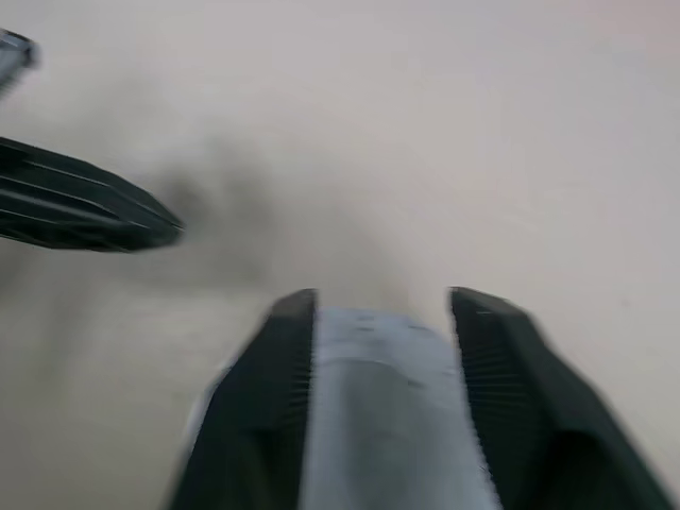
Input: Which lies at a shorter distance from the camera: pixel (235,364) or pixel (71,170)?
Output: Pixel (235,364).
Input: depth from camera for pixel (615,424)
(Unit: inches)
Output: 2.4 inches.
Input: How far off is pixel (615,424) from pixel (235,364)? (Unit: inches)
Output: 2.3 inches.
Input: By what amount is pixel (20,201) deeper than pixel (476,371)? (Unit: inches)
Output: 2.4 inches.
